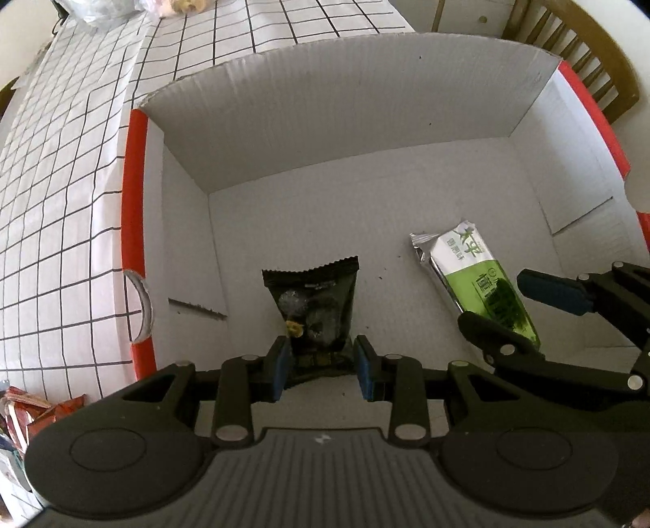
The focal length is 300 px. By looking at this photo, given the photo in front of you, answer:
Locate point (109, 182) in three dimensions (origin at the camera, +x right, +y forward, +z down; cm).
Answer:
(-19.9, 22.5, -8.3)

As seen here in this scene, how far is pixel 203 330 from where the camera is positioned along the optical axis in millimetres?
157

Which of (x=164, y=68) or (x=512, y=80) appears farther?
(x=164, y=68)

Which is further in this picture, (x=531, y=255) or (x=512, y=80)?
(x=531, y=255)

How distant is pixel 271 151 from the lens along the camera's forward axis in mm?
193

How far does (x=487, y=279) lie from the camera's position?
0.576ft

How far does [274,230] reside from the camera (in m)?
0.211

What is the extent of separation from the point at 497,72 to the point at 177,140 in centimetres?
20.8

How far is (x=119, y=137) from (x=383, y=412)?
0.337 m

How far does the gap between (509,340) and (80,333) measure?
1.023 feet

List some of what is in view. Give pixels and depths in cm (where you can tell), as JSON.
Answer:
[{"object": "white checked cloth", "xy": [61, 162]}, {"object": "red box", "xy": [132, 171], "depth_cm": 11.4}, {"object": "black snack packet", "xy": [313, 305], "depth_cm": 15.7}]

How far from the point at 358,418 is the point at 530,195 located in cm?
22.4

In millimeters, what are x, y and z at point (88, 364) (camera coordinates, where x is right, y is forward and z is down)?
(-202, 195, 80)

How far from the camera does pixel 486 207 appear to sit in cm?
21.1

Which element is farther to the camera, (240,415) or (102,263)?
(102,263)

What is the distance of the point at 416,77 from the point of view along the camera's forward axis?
0.487ft

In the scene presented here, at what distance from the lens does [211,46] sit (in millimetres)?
268

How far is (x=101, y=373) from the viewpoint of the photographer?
0.193 m
